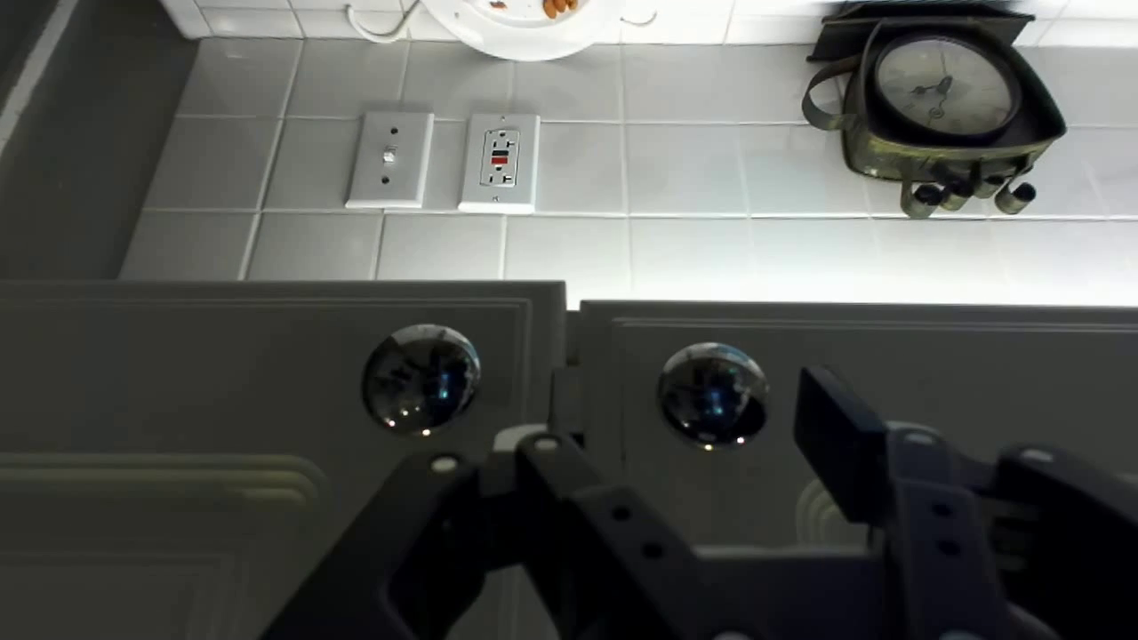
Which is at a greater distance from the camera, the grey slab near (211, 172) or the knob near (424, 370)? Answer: the grey slab
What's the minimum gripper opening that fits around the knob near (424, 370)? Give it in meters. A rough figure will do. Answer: 0.03 meters
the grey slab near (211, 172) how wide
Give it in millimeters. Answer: 102 millimeters
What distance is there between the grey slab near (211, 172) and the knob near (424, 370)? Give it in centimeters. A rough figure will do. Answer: 54 centimeters
